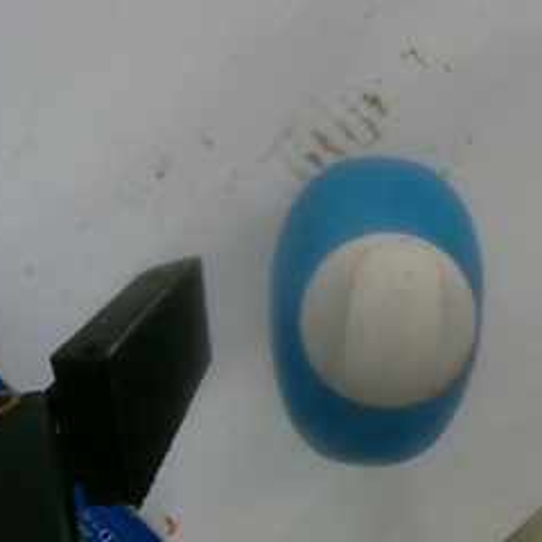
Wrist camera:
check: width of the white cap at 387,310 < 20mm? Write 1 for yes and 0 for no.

0

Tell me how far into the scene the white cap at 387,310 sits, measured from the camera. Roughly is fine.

roughly 79mm

